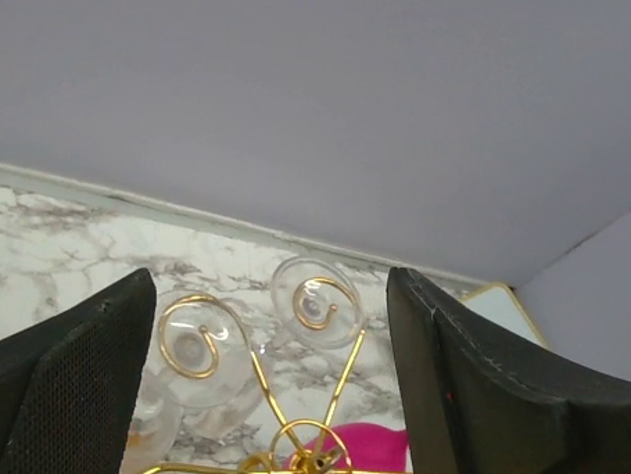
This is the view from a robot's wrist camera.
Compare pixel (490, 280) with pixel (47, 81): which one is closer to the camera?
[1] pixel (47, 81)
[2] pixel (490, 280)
[1]
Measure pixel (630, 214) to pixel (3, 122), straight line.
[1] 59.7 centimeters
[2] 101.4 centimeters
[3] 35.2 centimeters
[2]
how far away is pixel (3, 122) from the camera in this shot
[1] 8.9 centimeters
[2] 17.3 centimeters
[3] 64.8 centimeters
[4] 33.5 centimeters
[3]
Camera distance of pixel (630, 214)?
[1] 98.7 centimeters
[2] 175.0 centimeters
[1]
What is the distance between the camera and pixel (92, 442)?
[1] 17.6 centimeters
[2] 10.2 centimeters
[2]
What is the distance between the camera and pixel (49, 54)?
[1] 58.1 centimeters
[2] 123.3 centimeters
[1]
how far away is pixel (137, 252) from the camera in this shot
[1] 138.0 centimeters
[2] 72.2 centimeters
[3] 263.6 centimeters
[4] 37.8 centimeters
[2]
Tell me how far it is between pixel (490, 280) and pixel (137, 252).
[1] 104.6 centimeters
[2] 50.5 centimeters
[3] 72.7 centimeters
[3]
